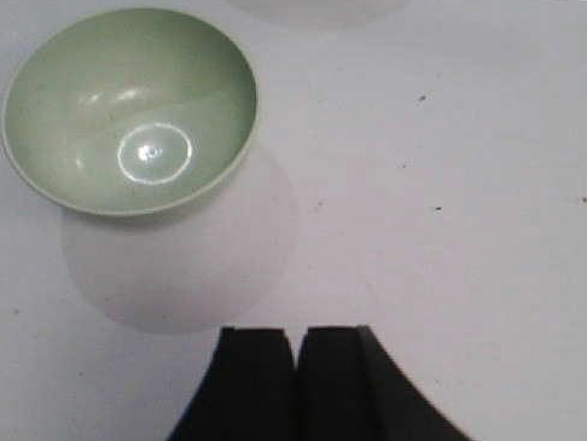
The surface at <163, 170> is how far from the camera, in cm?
35.8 cm
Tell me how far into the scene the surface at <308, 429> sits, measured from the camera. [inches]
3.5 in
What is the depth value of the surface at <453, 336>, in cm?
32.1 cm
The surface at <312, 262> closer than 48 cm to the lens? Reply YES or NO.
YES
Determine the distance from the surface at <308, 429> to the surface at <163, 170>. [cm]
28.8 cm
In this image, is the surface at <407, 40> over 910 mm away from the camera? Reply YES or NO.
NO
